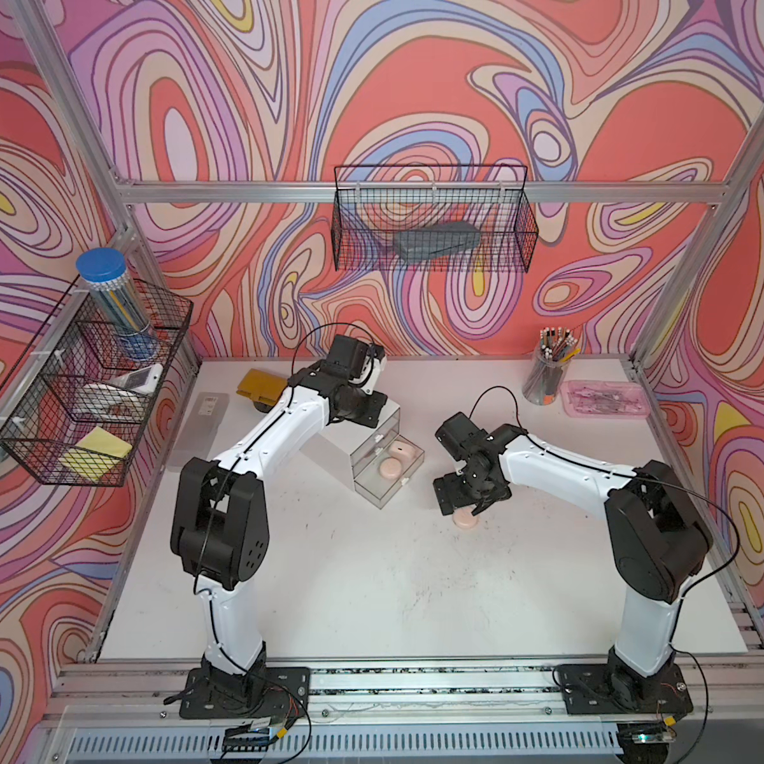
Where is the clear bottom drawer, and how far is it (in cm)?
(381, 468), 99.7 cm
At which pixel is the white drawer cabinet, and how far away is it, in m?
(343, 444), 0.882 m
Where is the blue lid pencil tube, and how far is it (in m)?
(104, 271), 0.709 m
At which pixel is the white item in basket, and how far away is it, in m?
(144, 380), 0.744 m
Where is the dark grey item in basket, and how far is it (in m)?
(434, 239), 0.900 m
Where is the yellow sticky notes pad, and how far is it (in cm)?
(100, 453), 64.1 cm
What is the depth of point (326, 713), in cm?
73.2
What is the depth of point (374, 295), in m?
1.12
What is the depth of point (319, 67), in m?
0.78
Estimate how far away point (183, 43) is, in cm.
74.9
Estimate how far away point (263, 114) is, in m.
0.83
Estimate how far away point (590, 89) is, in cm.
80.9
